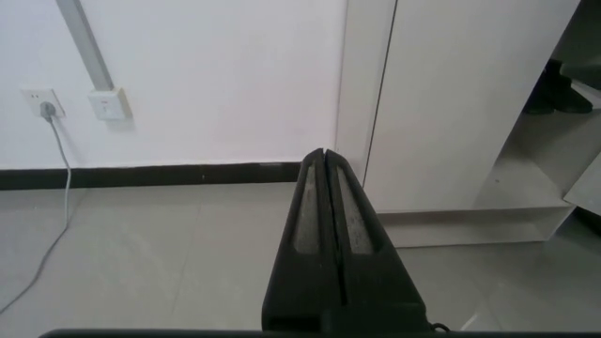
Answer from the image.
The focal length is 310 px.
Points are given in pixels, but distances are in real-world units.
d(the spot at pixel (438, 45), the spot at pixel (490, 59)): 8.9 cm.
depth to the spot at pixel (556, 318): 61.2 cm.
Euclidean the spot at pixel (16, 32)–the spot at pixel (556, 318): 123.2 cm.
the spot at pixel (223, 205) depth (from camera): 79.8 cm.
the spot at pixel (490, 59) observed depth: 43.6 cm.
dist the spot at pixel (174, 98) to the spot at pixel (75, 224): 40.1 cm.
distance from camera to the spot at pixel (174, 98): 70.3 cm.
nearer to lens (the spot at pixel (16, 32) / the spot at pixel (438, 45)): The spot at pixel (438, 45).
